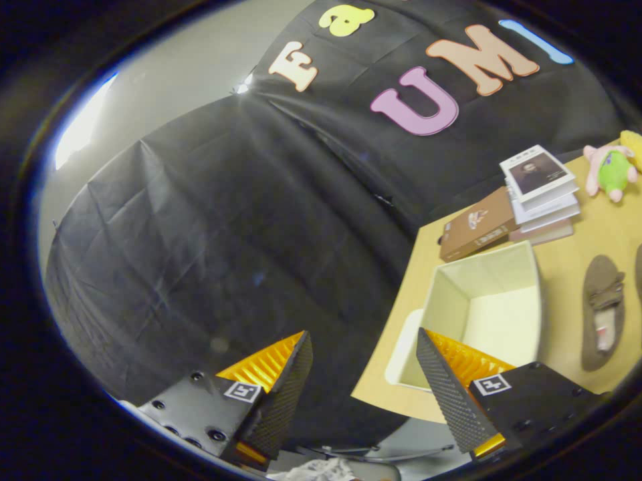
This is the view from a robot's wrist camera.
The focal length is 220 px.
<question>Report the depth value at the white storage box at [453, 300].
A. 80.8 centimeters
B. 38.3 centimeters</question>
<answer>B</answer>
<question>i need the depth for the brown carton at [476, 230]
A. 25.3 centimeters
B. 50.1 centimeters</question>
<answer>B</answer>
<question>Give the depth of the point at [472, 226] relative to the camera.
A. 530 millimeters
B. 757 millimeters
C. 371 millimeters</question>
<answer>A</answer>
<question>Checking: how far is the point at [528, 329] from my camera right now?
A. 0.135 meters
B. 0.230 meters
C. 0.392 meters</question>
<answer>B</answer>
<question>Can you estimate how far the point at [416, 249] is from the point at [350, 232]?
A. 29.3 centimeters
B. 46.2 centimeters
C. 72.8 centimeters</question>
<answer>A</answer>
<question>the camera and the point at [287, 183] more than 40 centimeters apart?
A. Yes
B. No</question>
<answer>A</answer>
